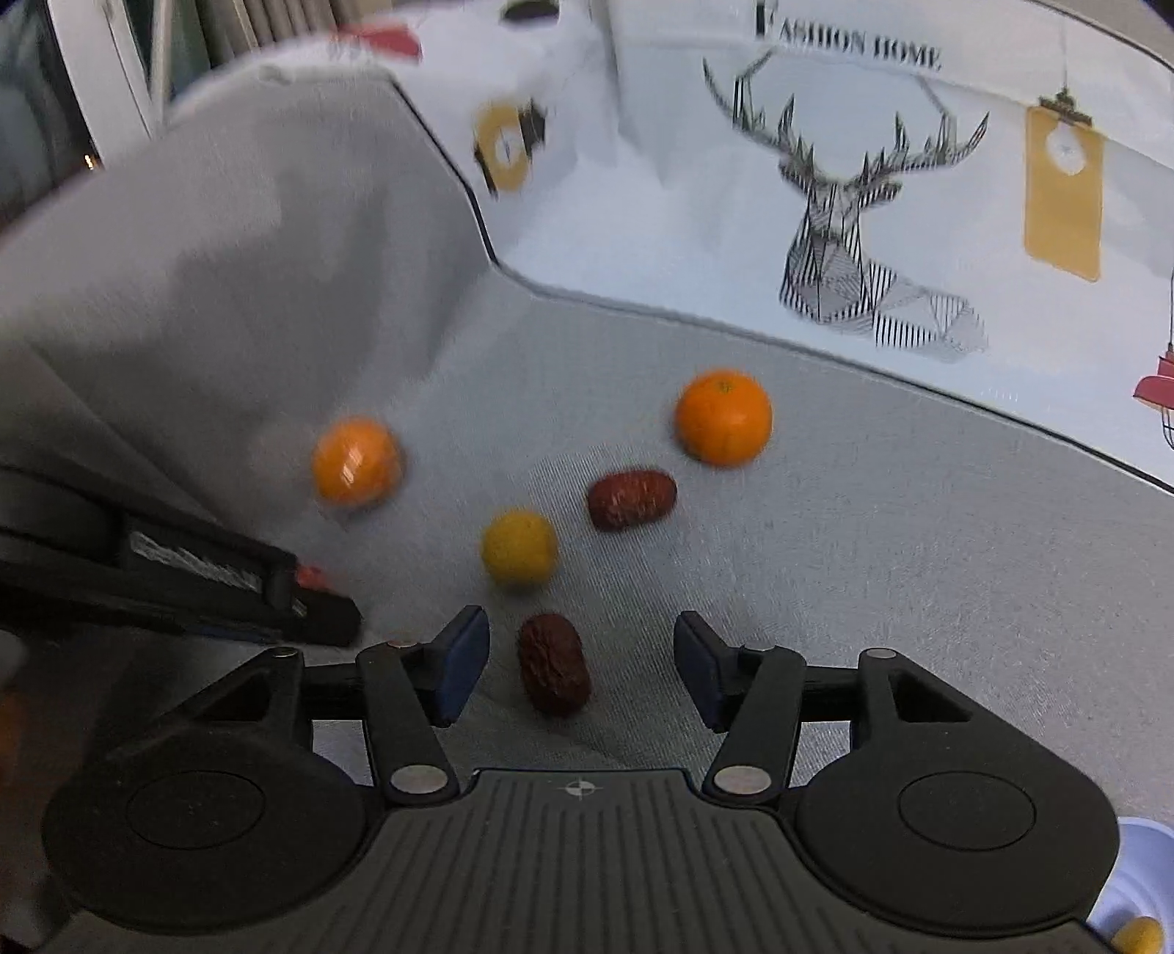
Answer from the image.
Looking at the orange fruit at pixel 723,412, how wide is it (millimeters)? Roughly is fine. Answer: approximately 38 millimetres
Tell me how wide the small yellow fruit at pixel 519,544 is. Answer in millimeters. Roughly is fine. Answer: approximately 26 millimetres
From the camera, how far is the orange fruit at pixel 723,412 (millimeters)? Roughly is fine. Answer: approximately 199 millimetres
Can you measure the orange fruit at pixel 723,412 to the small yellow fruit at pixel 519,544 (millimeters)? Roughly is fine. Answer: approximately 89 millimetres
